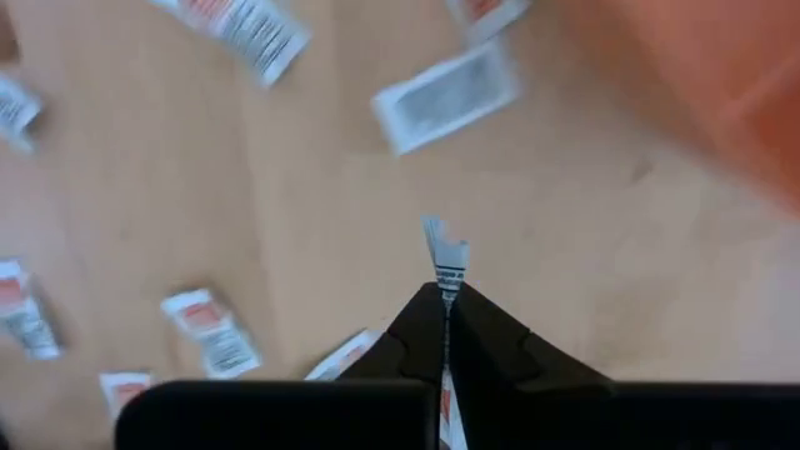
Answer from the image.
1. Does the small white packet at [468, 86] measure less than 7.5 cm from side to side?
yes
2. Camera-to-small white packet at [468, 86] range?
18.9 cm
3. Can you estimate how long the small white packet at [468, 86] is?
6.6 cm
